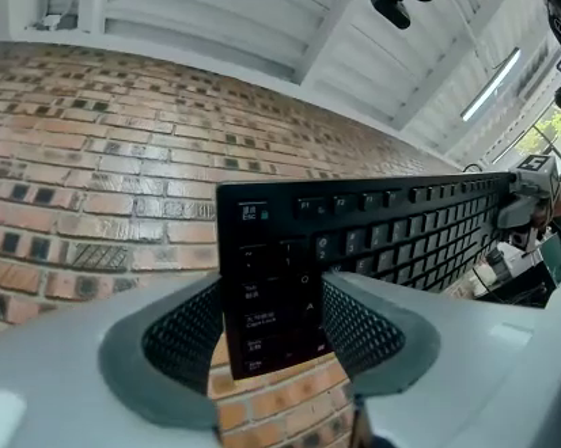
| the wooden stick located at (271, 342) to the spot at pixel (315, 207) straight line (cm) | not found |
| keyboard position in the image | (385, 232) |
